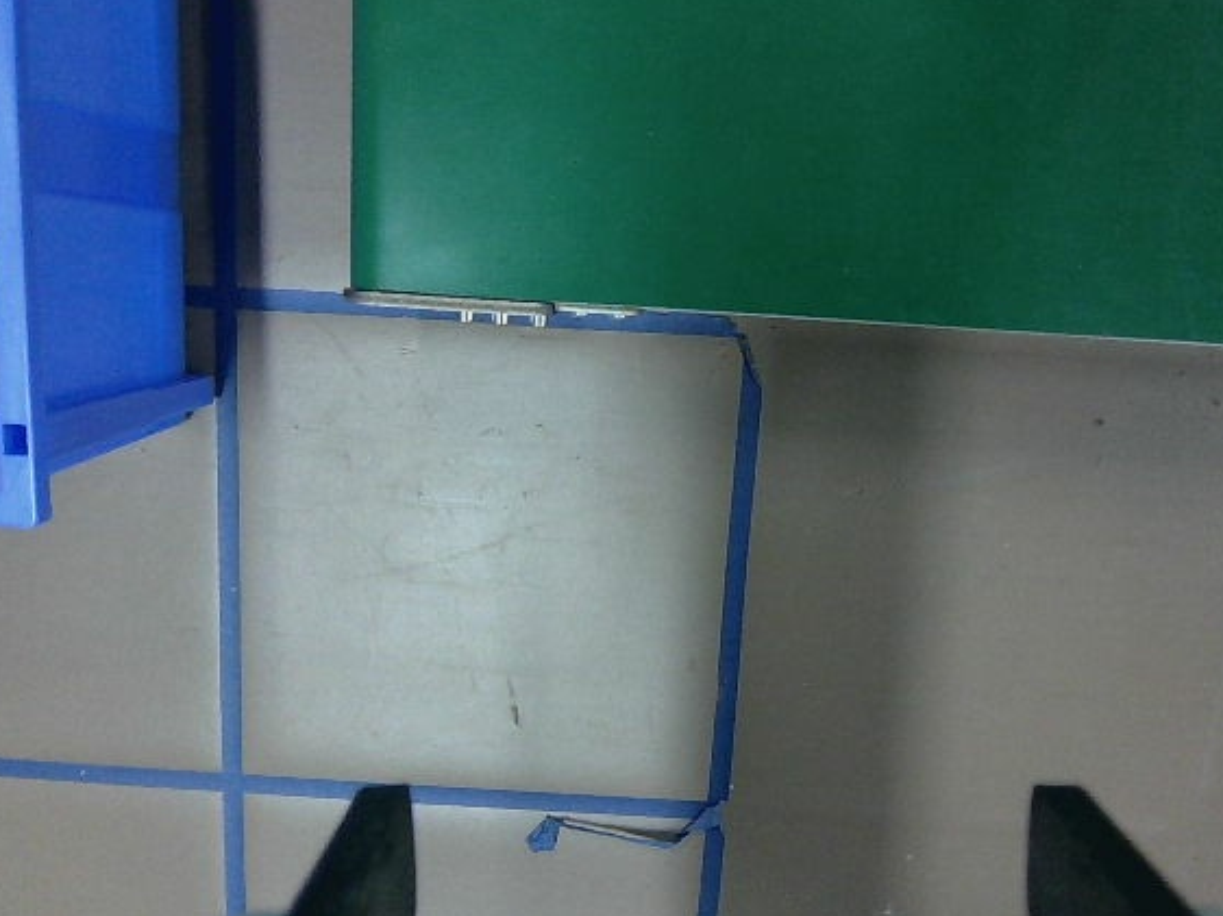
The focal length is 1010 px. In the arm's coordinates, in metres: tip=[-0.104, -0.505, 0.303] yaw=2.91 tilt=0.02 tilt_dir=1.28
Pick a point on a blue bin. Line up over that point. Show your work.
Blue bin: at (72, 103)
Going straight down, the gripper lands at: (684, 476)
Offset right in the image ≈ -0.214 m
Offset up in the image ≈ 0.154 m
Image right, in the arm's axes = (cos(yaw), sin(yaw)) = (cos(2.91), sin(2.91)) = (-0.973, 0.230)
Image up, in the arm's axes = (-sin(yaw), cos(yaw)) = (-0.230, -0.973)
Move = offset right × image right + offset up × image up = -0.214 × (-0.973, 0.230) + 0.154 × (-0.230, -0.973) = (0.173, -0.199) m
Goal = tip + move = (-0.104, -0.505) + (0.173, -0.199) = (0.069, -0.704) m
Length of the move = √(0.173² + (-0.199)²) = 0.264 m
Lined up before the move (within 0.02 m)? 0.264 ≥ 0.02, so no
